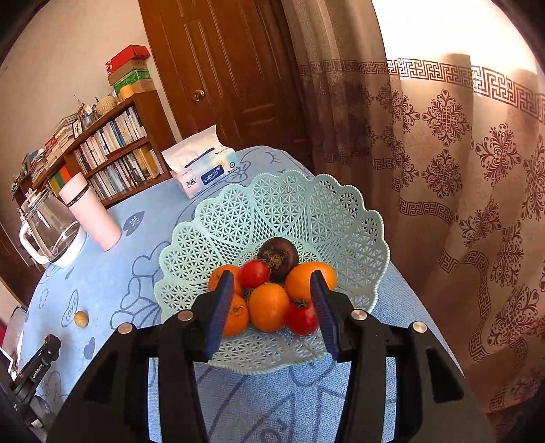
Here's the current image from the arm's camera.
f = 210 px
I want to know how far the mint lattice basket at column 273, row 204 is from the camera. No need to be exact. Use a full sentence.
The mint lattice basket at column 273, row 204 appears at a camera distance of 26 centimetres.
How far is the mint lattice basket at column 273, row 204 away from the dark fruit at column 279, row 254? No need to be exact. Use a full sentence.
In the real scene, the mint lattice basket at column 273, row 204 and the dark fruit at column 279, row 254 are separated by 8 centimetres, point to point.
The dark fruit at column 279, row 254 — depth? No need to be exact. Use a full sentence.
From the lens, the dark fruit at column 279, row 254 is about 19 centimetres away.
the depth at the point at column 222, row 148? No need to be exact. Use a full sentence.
The point at column 222, row 148 has a depth from the camera of 39 centimetres.
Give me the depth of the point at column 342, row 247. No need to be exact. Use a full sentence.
The photo places the point at column 342, row 247 at a depth of 20 centimetres.
